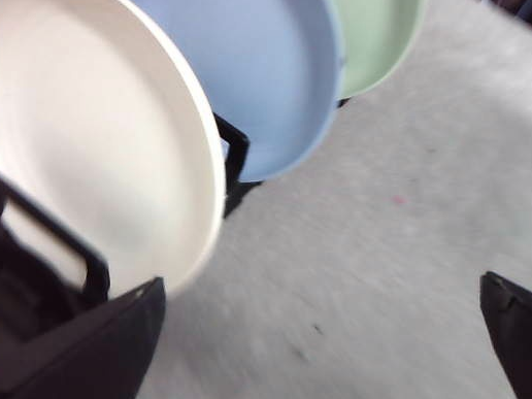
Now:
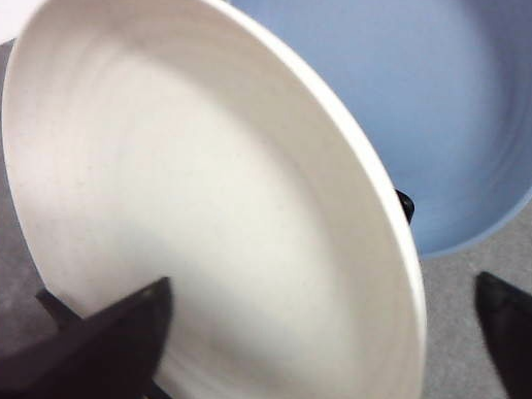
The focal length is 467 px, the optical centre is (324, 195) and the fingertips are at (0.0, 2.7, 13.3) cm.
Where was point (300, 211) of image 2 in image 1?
[166, 123]
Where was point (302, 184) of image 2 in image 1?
[168, 107]
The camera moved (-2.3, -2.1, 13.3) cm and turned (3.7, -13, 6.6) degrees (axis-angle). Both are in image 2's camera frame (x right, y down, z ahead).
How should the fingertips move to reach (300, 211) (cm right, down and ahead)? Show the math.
Match in image 1: (166, 123)
Lens distortion: small
With the camera's turn undone = (166, 123) rotated by (-3.7, 13, -6.6) degrees = (273, 168)
Shift in y = 168 - 211 = -43 px
Pixels from centre = 168 - 195 = -27 px
Depth = (focal length * move down - pixels from centre * move ahead) / shift = (467 * (-2.1) - (-27) * 13.3) / (-43) = (-980.7 - (-359.1)) / (-43) = -621.6 / (-43) = 14.5 cm
Right of the camera = (x - centre x) * depth / focal length = (300 - 324) * 14.5 / 467 = -0.7 cm
Down from the camera = (y - centre y) * depth / focal length = (211 - 195) * 14.5 / 467 = 0.5 cm
From the fingertips = (right, down, depth) - fingertips = (-0.7, 0.5, 14.5) - (0.0, 2.7, 13.3) = (-0.7, -2.2, 1.2) cm
Between the fingers? no
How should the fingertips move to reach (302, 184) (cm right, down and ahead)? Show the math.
Match in image 1: (168, 107)
Lens distortion: small, but there's too little parallax to triangulate reliably
Depth by eye: about 14.8 cm
Right of the camera = (x - centre x) * depth / focal length = (302 - 324) * 14.8 / 467 = -0.7 cm
Down from the camera = (y - centre y) * depth / focal length = (184 - 195) * 14.8 / 467 = -0.3 cm
From the fingertips = (right, down, depth) - fingertips = (-0.7, -0.3, 14.8) - (0.0, 2.7, 13.3) = (-0.7, -3.0, 1.5) cm
Between the fingers? no
